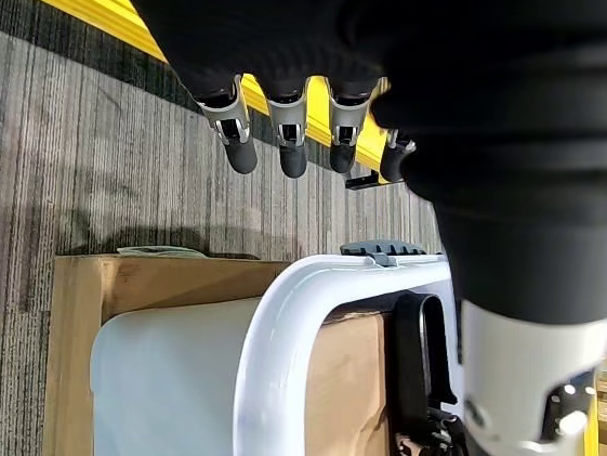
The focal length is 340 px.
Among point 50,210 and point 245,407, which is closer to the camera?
point 245,407

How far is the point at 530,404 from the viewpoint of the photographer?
0.209 feet

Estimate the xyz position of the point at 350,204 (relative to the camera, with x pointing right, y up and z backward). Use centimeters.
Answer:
(14.3, 7.2, -104.4)

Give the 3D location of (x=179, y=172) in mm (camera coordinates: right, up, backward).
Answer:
(-214, 94, -593)

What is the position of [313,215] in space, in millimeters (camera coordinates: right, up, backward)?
(25, 33, -893)

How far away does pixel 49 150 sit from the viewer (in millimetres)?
457

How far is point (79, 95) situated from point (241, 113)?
0.461 m

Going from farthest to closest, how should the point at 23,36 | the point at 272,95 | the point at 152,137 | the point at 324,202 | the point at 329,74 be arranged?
the point at 324,202 → the point at 152,137 → the point at 23,36 → the point at 272,95 → the point at 329,74

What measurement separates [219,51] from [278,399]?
4.10 inches

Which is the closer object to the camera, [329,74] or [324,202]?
[329,74]

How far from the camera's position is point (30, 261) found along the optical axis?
43.0 centimetres

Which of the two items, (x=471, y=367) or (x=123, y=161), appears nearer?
(x=471, y=367)

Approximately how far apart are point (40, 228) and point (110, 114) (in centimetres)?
19.2

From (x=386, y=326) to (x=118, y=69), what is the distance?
0.532 m

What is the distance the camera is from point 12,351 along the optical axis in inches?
15.99

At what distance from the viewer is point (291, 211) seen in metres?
0.824

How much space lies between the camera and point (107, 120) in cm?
51.3

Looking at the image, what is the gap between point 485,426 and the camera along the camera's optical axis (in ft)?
0.233

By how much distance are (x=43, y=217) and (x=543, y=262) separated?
0.544 metres

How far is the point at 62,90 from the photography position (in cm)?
47.4

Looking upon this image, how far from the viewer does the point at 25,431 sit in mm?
405

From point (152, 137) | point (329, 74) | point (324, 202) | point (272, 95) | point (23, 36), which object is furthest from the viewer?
point (324, 202)

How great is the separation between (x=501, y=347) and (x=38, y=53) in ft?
1.981
